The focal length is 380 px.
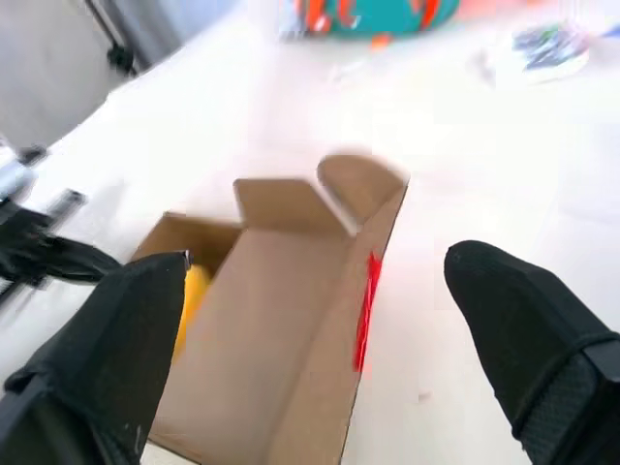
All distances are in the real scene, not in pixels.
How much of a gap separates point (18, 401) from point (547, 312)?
8.4 cm

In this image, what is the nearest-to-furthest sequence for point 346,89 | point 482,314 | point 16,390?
point 16,390 < point 482,314 < point 346,89

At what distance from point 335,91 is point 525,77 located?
0.226 meters

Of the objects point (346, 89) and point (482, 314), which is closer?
point (482, 314)

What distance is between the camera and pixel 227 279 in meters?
0.283

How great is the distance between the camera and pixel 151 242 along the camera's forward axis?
0.298 meters

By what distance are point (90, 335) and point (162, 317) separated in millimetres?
24

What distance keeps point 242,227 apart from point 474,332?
0.789 ft

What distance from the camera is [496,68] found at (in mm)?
437

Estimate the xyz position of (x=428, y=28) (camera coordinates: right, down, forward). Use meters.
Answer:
(0.180, -0.283, 0.533)

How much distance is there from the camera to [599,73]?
378 mm

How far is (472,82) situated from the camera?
17.04 inches

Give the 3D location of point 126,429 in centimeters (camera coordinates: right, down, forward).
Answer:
(-3.0, 3.5, 6.5)

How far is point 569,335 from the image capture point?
61 mm

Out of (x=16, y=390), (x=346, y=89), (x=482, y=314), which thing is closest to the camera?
(x=16, y=390)

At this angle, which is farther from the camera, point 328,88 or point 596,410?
point 328,88

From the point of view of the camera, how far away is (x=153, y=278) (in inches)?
3.21

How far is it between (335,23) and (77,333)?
0.613m

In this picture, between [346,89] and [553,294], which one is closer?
[553,294]

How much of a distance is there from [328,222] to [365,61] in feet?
1.191

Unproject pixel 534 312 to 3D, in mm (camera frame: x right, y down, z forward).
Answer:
(42, 15, 68)

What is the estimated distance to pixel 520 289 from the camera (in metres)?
0.071

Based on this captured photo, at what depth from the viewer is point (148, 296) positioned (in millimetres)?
78
